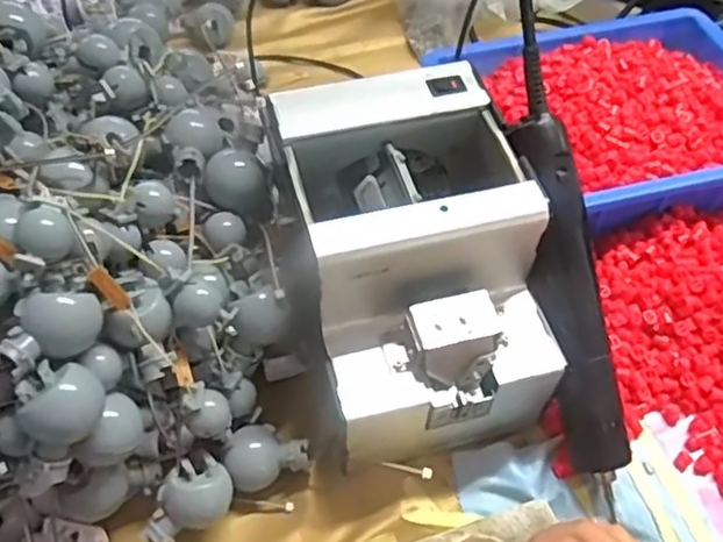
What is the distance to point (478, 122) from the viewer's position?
417 millimetres

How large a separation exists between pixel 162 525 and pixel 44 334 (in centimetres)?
12.2

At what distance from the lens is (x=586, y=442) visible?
16.00 inches

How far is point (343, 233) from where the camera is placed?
355 mm

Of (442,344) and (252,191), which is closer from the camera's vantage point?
(442,344)

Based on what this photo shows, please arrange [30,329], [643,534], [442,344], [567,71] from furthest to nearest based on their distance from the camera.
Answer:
[567,71]
[643,534]
[442,344]
[30,329]

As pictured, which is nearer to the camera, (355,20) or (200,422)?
(200,422)

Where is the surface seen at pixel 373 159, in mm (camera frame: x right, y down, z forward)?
(7, -67, 439)

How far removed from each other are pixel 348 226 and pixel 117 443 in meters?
0.16

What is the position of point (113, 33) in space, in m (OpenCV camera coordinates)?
(-0.152, -0.146, 0.444)

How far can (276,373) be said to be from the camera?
17.77 inches

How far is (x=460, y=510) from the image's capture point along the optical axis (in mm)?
417

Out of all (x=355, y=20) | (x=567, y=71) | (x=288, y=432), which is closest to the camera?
(x=288, y=432)

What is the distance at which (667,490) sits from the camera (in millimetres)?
426

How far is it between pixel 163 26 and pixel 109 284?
42.2 cm

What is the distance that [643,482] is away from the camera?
0.43m

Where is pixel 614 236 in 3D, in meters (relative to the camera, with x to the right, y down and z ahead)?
(0.177, -0.024, 0.508)

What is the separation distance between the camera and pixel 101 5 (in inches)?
27.50

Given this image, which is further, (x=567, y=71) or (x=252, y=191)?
(x=567, y=71)

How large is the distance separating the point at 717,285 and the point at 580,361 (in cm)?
13.2

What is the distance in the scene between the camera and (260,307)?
1.289 ft

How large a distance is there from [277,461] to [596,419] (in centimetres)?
18.0

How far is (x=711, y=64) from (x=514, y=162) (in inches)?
11.91
